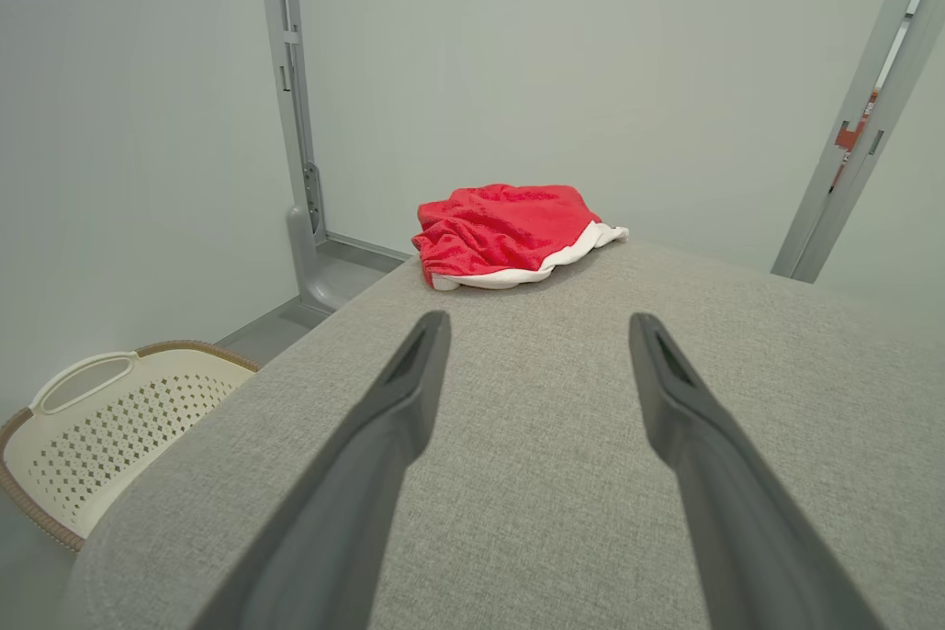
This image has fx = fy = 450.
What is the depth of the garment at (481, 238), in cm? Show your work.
Real size ≈ 17.9 cm
Edges: (416, 247), (601, 222)
Size in pixels = √((601 − 416)² + (247 − 222)²) = 187 px
Depth = focal length × real size / size in pixels = 450 × 17.9 / 187 = 43.1 cm
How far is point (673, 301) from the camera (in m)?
0.382
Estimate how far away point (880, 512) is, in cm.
22.5
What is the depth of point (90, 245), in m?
0.488
